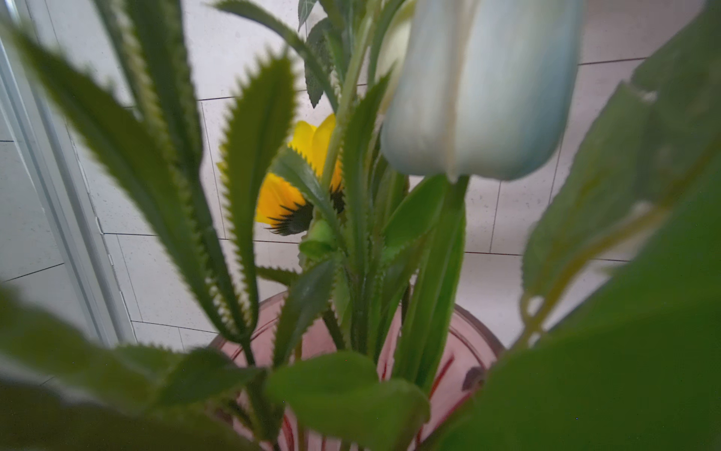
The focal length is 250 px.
Order the point at (194,423) and the point at (211,309) by distance to the camera: which is closest? Reply in plain English.
Should be the point at (194,423).
Could you estimate how far the point at (137,89) is from the camera? Reply in plain English.
Around 6.3 cm.
I need to know if the point at (193,399) is closer than 10 cm to the camera. (Y/N)
Y.
what depth is the point at (208,416) at
Reply in plain English.
Roughly 6.4 cm from the viewpoint.
camera to the point at (616,276) distance pls
Reply in plain English.
It's about 6.5 cm away.
How long would a straight line from the point at (196,384) to the point at (137,89) be? Reply in plain English.
My estimate is 7.2 cm.
Work out how far the point at (193,399) is from the point at (194,423). Reply in plain English.
My estimate is 0.5 cm.
